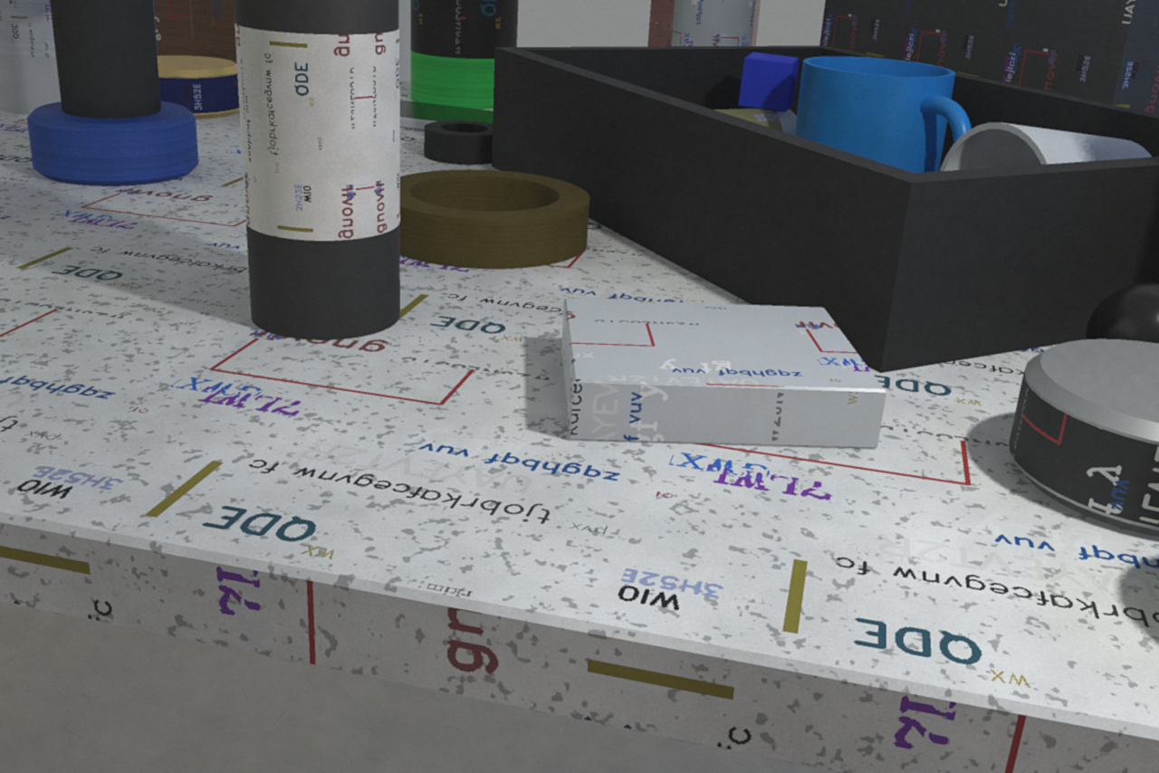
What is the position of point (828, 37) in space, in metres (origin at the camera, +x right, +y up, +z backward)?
(0.190, 0.267, -0.908)

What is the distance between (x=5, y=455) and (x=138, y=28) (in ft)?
1.255

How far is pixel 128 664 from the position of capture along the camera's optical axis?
1.439 m

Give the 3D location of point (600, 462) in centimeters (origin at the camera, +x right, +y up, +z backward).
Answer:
(0.7, -2.4, -37.5)

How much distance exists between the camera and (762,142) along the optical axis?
1.670ft

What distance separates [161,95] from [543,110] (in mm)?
322

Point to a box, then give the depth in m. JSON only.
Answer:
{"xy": [715, 376], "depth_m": 0.391}

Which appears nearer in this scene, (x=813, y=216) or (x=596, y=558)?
(x=596, y=558)

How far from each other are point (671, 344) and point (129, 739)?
1120mm

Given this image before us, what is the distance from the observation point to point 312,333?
460 millimetres

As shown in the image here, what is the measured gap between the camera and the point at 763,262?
20.47 inches

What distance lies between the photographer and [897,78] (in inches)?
25.83

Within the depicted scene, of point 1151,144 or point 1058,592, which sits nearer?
point 1058,592

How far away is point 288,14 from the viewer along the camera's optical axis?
415mm

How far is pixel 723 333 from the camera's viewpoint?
0.430 m

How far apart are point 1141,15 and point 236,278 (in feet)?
1.681

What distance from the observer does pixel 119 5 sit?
0.650 metres

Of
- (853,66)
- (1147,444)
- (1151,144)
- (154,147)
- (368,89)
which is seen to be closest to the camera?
(1147,444)
